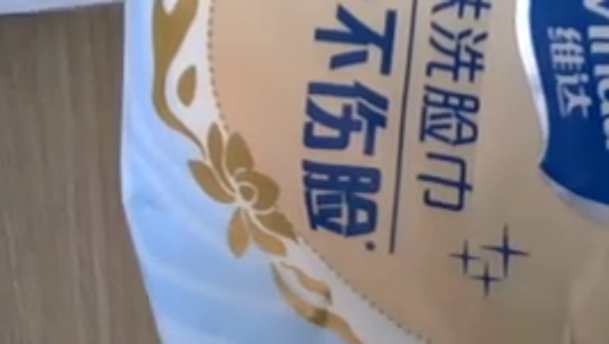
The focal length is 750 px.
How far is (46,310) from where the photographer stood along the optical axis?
0.260 meters

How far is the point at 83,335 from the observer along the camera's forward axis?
27.2 cm

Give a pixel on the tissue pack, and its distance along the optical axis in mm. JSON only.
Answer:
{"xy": [520, 180], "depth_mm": 62}

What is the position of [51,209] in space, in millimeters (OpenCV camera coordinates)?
(-82, 13, 259)

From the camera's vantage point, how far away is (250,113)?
0.221 ft

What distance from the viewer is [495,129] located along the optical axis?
0.204ft

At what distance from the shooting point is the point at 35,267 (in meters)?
0.256

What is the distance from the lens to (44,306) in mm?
259

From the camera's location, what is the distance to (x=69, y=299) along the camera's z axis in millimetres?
266

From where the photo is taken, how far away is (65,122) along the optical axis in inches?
10.31

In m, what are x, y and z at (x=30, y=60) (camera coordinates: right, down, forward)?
(-0.084, -0.034, 0.251)
